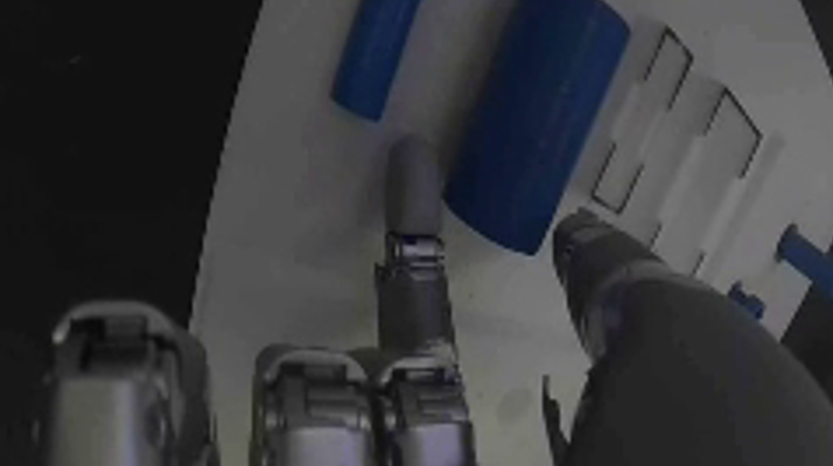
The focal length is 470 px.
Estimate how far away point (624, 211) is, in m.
0.169
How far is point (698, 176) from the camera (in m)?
0.173
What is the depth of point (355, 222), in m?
0.136
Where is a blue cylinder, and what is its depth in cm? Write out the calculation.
Location: (558, 57)
Edges: (484, 91), (588, 132)
Apparent size = sqrt((588 - 484)^2 + (132 - 91)^2) = 112 px
True size: about 2.9 cm
Depth = focal length * true size / apparent size = 470 * 2.9 / 112 = 12.2 cm
